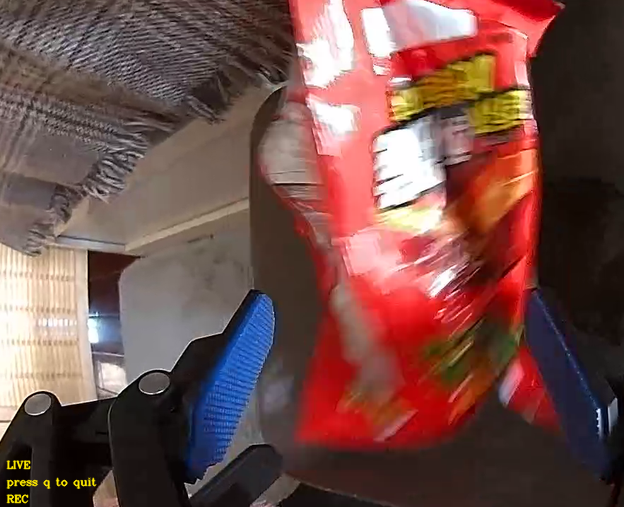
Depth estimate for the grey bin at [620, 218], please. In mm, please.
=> 108 mm
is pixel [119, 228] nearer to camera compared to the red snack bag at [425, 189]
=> no
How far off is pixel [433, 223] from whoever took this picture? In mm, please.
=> 122 mm
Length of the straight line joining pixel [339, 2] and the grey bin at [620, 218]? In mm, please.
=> 107 mm
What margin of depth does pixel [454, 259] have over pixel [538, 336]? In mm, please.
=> 30 mm
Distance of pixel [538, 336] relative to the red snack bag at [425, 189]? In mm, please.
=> 53 mm
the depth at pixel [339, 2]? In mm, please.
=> 106 mm
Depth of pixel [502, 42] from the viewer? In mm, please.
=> 101 mm
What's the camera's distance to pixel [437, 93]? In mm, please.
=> 113 mm
